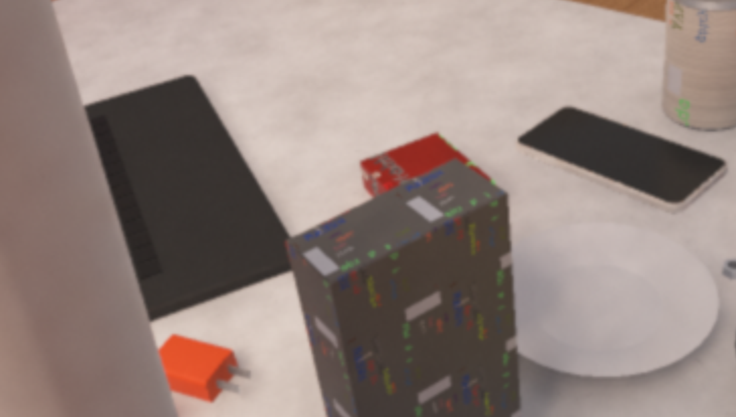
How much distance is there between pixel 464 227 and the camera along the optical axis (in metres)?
0.39

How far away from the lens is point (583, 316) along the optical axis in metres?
0.58

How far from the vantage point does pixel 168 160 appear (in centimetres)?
78.9

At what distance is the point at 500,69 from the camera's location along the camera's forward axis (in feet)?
2.84

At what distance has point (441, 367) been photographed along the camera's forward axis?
42.7cm
